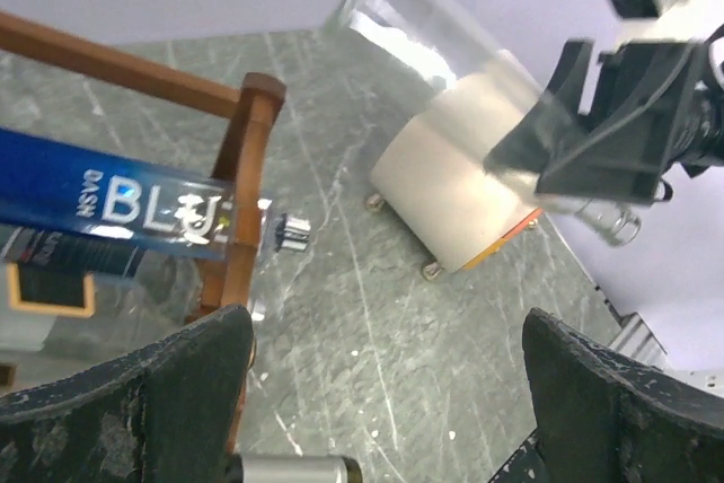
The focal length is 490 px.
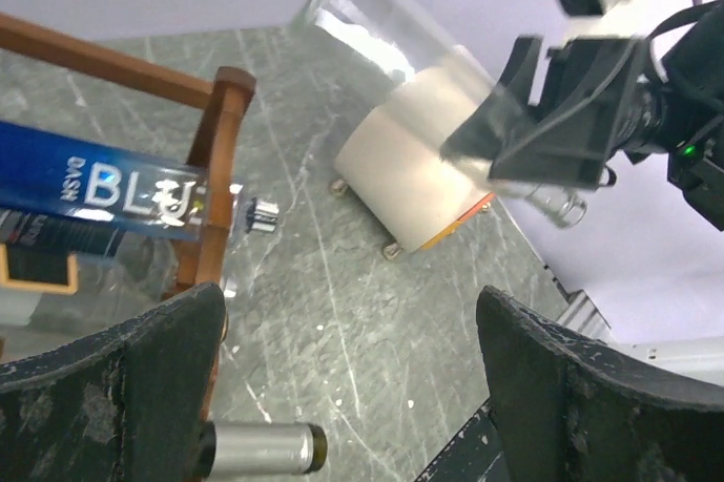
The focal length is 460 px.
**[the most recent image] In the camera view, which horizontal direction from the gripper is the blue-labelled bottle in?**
left

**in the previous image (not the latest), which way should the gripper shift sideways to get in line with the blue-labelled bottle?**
left

